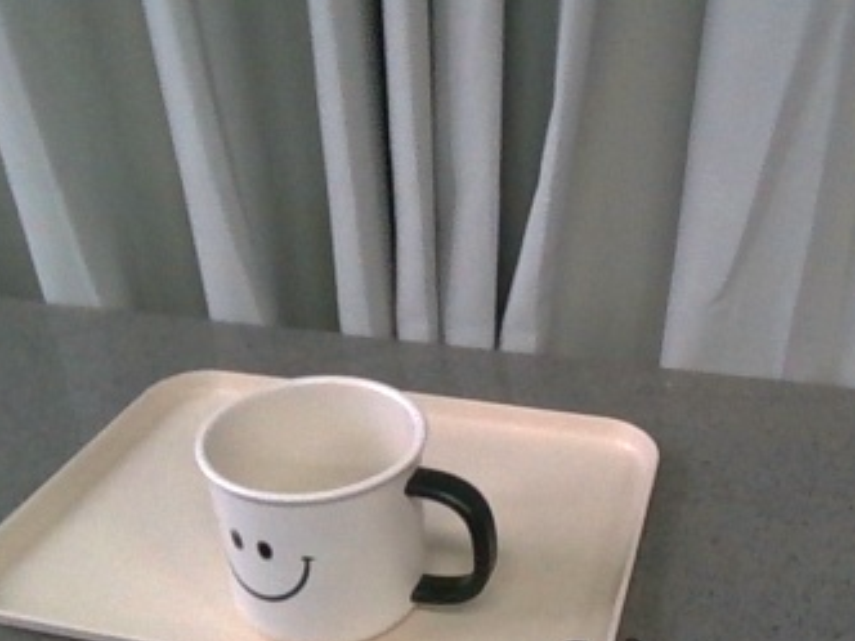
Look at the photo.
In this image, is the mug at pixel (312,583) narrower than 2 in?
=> No.
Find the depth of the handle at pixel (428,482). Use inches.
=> It's 16.2 in away.
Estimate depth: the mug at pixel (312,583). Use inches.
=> Close to 16.2 in.
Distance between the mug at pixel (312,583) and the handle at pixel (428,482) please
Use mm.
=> Somewhere around 62 mm.
